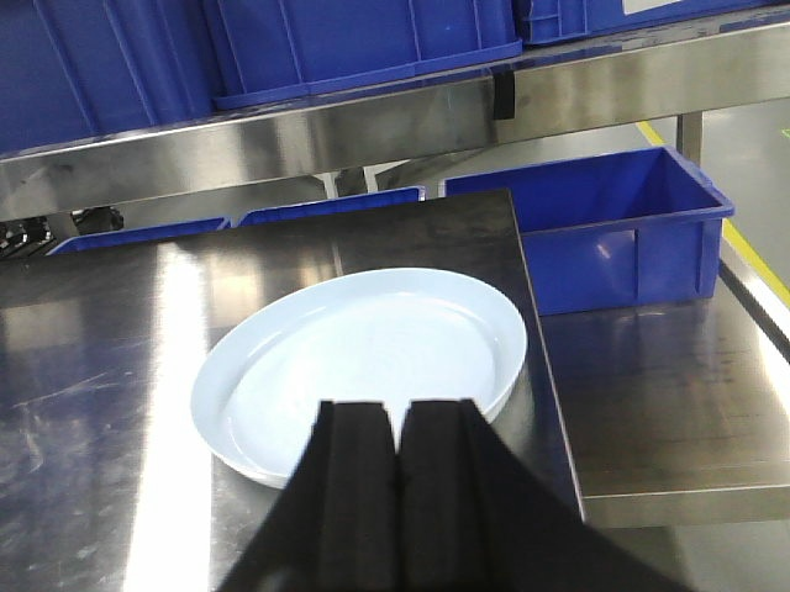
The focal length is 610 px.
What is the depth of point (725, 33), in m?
0.475
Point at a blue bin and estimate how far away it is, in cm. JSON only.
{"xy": [89, 67], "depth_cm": 59.2}
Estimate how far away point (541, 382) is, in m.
0.319
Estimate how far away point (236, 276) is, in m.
0.503
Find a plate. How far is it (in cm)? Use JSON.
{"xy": [399, 336], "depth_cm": 37.6}
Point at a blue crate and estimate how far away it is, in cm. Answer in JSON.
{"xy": [621, 228], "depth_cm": 100.5}
